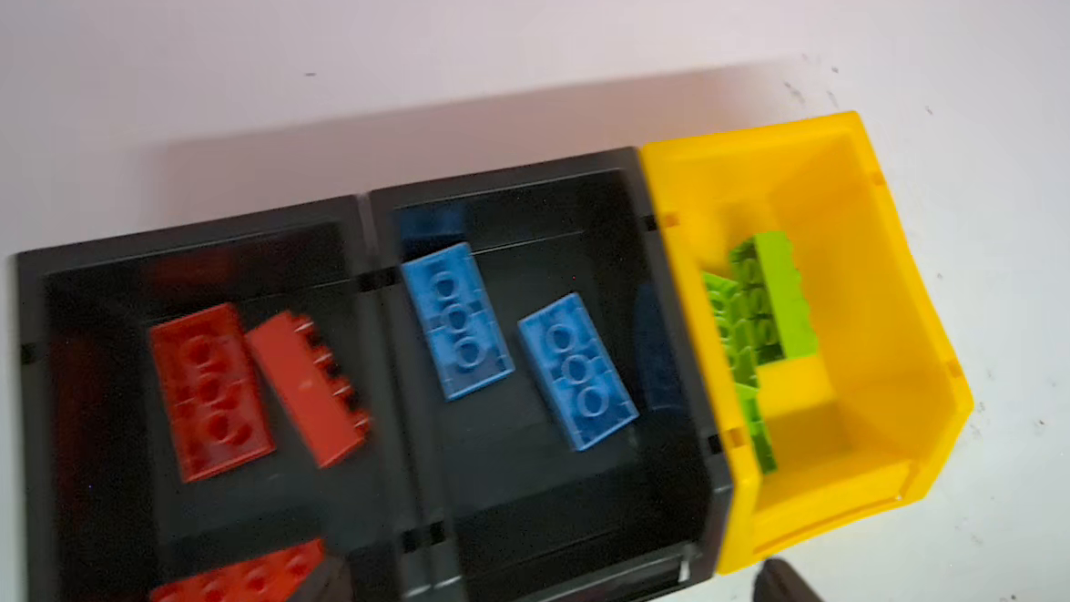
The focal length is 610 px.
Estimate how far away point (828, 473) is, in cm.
29.9
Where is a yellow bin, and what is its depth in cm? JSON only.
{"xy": [865, 408], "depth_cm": 32.4}
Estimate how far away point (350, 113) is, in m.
0.339
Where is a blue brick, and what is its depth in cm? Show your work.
Pixel: (574, 366)
Edges: (543, 388), (608, 356)
Size in the image = √((608 - 543)² + (388 - 356)²) = 72 px
True size ≈ 3.5 cm
Distance = focal length · true size / size in the image = 610 · 3.5 / 72 = 29.7 cm
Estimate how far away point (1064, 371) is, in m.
0.383
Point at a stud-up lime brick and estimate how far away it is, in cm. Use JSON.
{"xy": [779, 324], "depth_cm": 31.3}
